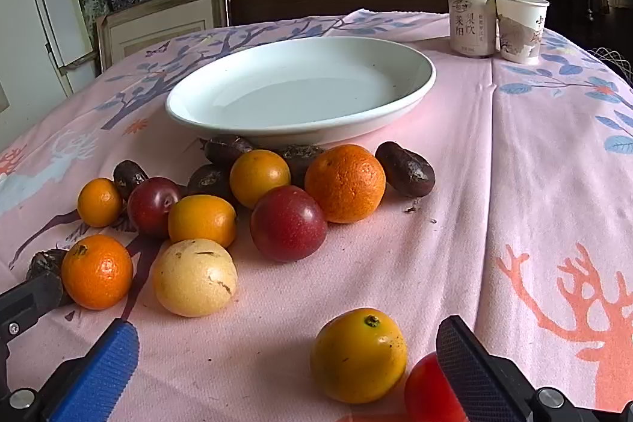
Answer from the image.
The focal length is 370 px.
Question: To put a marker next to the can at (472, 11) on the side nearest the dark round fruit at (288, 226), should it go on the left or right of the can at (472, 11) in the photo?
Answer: left

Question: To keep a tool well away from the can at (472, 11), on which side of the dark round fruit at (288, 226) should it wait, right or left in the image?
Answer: left

